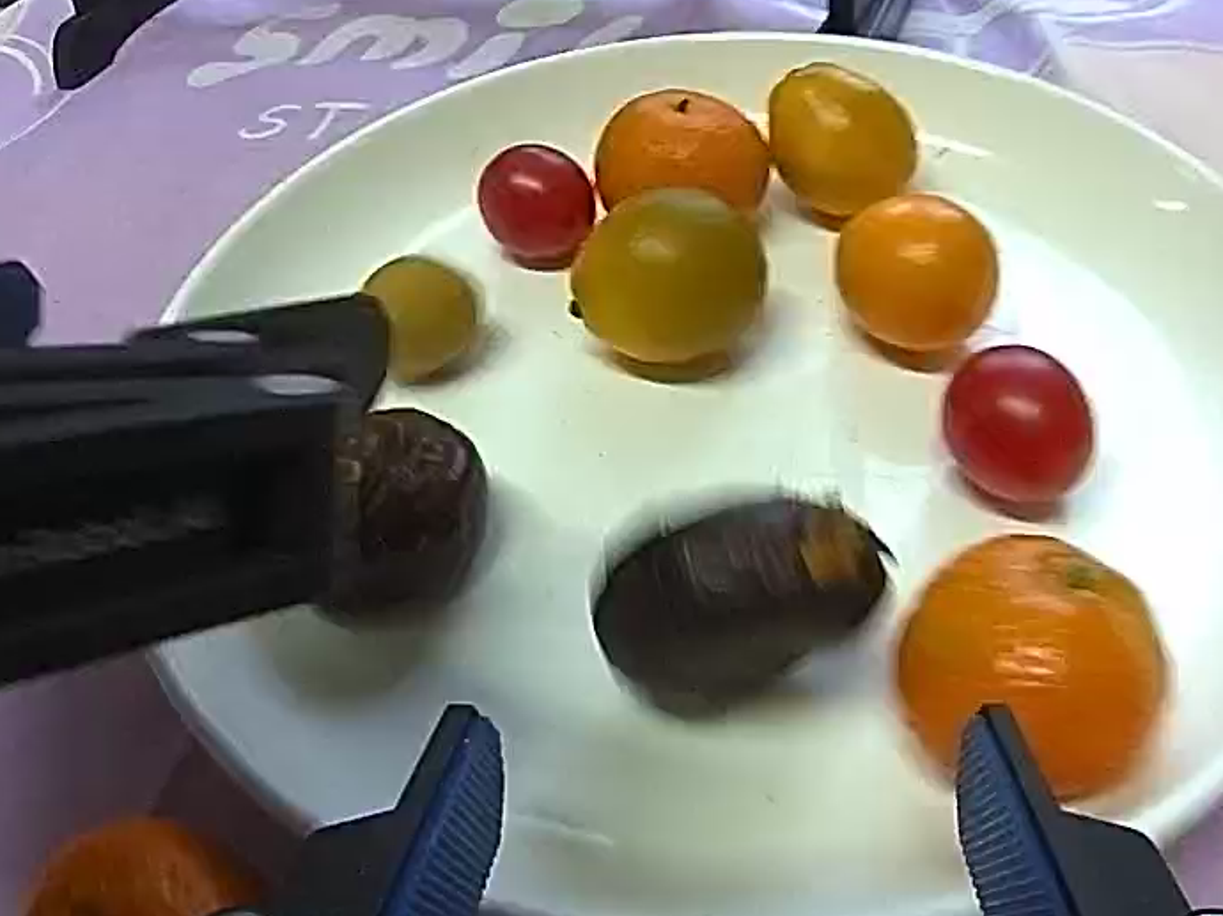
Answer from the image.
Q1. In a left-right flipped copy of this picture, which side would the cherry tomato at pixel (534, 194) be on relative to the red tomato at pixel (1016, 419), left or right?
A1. right

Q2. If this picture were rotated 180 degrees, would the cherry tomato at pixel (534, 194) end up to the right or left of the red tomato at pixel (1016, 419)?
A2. right

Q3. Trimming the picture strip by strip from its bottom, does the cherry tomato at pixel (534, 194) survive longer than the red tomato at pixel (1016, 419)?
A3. yes

